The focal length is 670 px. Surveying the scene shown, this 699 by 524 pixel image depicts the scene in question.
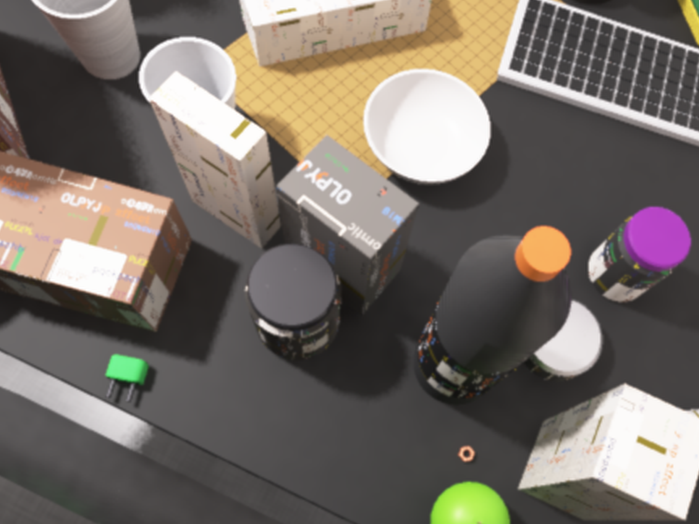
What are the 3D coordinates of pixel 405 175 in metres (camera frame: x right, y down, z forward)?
(0.061, -0.090, 0.716)

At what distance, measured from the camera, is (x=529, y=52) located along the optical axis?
0.813m

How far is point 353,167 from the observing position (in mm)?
585

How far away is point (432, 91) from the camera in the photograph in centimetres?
78.1

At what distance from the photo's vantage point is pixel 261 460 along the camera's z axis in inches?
25.58

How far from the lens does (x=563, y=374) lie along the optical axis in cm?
65.5

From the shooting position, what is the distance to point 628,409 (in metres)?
0.475

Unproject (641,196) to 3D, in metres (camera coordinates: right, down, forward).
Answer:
(0.344, -0.077, 0.768)

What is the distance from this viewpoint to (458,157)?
2.513 ft

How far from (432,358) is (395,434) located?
4.72 inches

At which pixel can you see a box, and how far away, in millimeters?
[219, 159], 587 millimeters

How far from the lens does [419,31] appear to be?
836 mm
